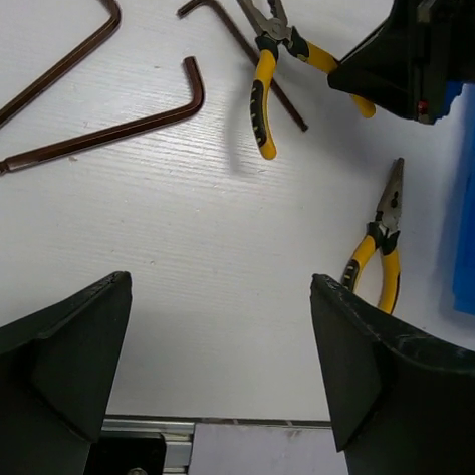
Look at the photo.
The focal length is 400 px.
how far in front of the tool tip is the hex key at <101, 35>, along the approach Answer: 23.6 centimetres
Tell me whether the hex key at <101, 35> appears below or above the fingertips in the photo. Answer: Above
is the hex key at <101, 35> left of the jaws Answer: Yes
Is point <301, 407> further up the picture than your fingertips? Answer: No
